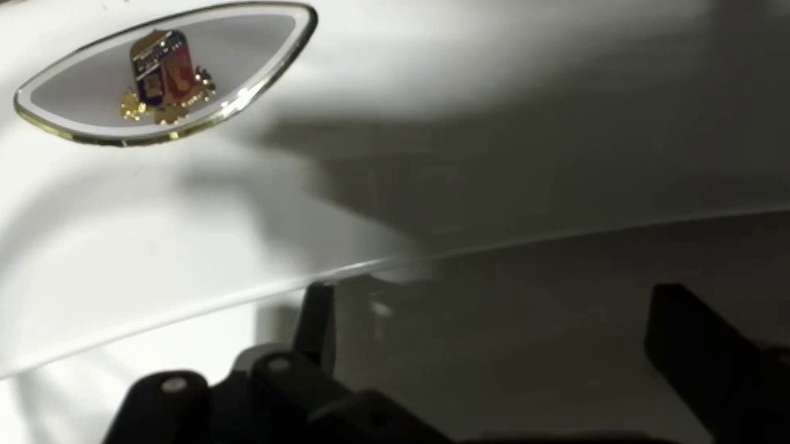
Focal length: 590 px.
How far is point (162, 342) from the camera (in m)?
0.178
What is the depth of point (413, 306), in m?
0.176
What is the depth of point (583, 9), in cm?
17.1
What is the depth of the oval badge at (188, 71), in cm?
18.1
